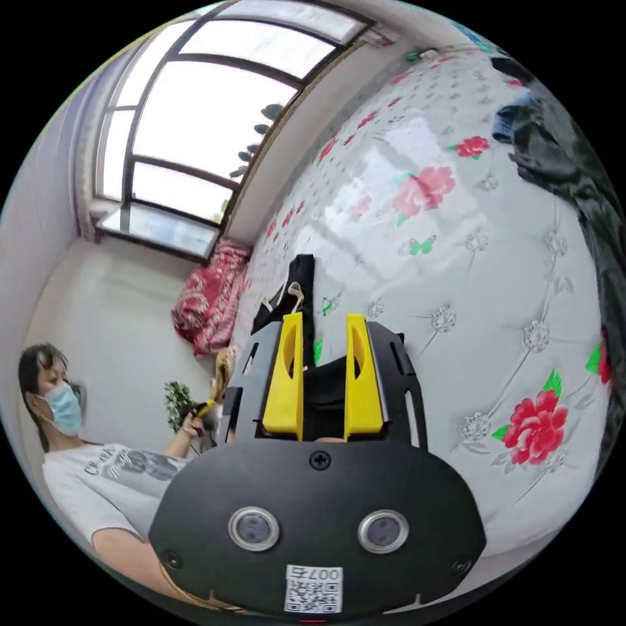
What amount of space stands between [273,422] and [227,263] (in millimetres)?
1625

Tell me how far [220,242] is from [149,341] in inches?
42.67

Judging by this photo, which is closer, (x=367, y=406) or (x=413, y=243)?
(x=367, y=406)

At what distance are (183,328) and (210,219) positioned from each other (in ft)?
3.589

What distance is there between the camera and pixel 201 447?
3.310ft

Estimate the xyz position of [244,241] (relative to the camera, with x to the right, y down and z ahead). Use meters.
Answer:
(-0.630, -0.742, 1.568)

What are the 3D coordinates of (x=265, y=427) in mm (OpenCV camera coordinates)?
(-17, 40, 61)

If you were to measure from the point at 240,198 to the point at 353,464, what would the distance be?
1706 mm

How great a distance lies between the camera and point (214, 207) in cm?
142.4

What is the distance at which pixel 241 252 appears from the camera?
4.898 ft

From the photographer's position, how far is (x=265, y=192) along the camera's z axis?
1.249 metres

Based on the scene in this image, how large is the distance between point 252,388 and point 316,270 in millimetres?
398

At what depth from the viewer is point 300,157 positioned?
1045mm

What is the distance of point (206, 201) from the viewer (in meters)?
1.356

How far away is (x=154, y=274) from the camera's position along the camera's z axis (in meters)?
1.389

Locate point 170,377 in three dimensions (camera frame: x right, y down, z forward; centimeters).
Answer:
(-116.9, 47.0, 120.6)

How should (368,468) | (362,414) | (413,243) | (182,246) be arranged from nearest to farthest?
1. (368,468)
2. (362,414)
3. (413,243)
4. (182,246)

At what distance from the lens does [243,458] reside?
0.044m

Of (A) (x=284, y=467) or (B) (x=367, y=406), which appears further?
(B) (x=367, y=406)

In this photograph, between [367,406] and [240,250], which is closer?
[367,406]

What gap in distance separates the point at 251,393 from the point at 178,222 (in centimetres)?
204.2

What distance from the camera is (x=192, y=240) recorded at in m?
1.379

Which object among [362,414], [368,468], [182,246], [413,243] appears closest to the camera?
[368,468]
